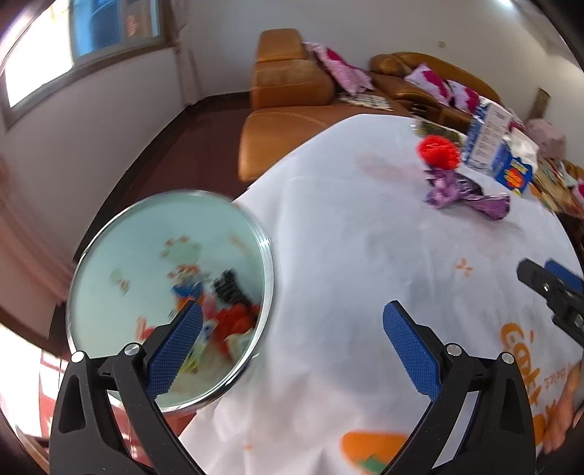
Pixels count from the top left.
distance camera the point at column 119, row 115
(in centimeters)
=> 96.8 centimeters
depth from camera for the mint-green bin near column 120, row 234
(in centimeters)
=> 20.9 centimeters
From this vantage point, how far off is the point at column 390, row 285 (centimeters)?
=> 14.6 centimeters
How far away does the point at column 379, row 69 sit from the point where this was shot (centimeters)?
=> 170.2 centimeters
